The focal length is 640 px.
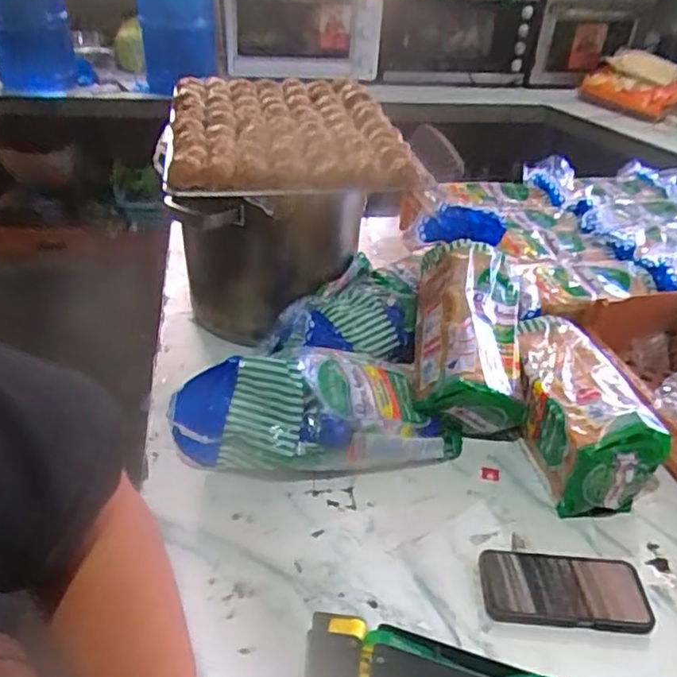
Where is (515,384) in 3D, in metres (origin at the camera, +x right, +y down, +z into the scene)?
(0.224, 0.058, 0.813)

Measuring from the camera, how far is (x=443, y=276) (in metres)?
0.91

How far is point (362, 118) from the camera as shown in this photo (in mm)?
967

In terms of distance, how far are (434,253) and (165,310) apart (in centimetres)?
46.8

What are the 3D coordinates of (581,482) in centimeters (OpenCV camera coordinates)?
(29.3, 17.4, 77.3)

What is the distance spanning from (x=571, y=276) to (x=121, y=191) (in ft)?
6.31

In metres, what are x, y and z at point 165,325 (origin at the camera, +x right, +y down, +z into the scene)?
(-0.286, -0.022, 1.047)

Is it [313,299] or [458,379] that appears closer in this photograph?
[458,379]

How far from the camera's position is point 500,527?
75.1cm

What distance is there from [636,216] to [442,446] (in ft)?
2.56

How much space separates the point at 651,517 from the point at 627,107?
2280 mm

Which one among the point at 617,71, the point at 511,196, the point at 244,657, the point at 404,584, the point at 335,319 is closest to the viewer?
the point at 244,657

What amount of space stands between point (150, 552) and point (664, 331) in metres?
0.85

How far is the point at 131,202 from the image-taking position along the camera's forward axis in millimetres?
2447

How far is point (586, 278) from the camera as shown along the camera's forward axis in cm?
103.8

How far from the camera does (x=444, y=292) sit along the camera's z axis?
0.91m

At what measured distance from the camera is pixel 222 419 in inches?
29.23

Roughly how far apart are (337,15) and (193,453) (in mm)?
1617

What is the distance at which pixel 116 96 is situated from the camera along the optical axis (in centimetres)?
225.9

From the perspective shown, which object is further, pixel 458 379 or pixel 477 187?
pixel 477 187

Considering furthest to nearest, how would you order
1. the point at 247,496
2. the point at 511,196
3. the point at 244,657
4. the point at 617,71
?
the point at 617,71 > the point at 511,196 > the point at 247,496 > the point at 244,657

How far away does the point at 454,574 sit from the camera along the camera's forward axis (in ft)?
2.25

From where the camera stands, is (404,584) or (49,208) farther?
(49,208)
